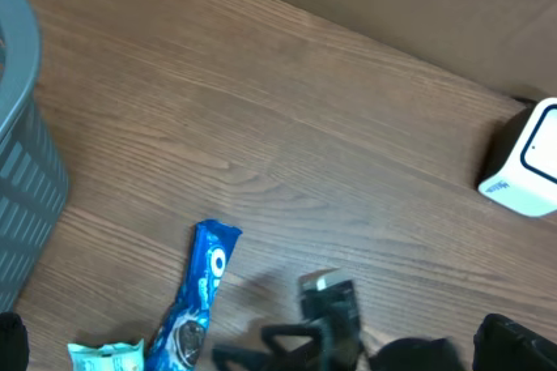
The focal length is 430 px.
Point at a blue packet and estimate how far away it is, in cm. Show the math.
Pixel: (181, 337)
Opposite edges: (174, 302), (210, 315)
Span in the image = √((210 − 174)² + (315 − 302)²) = 38 px
Real span ≈ 4.1 cm
Depth = focal length × real span / span in the image = 430 × 4.1 / 38 = 46.4 cm
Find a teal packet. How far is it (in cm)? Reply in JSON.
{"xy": [107, 367], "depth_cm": 41.2}
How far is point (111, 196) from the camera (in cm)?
49.1
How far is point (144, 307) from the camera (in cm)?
46.2
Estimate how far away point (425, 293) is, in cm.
50.8
